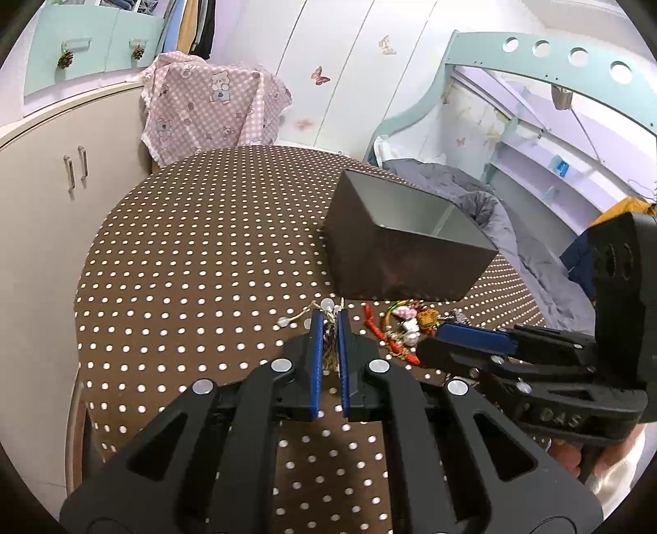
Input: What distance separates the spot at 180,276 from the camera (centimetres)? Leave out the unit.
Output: 15.1
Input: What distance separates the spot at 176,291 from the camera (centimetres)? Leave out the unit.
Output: 14.1
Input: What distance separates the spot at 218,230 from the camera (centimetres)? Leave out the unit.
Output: 20.1
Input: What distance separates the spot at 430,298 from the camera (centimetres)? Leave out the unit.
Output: 21.6
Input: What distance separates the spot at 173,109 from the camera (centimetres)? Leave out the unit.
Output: 71.1
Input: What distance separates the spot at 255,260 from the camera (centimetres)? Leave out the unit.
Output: 18.8
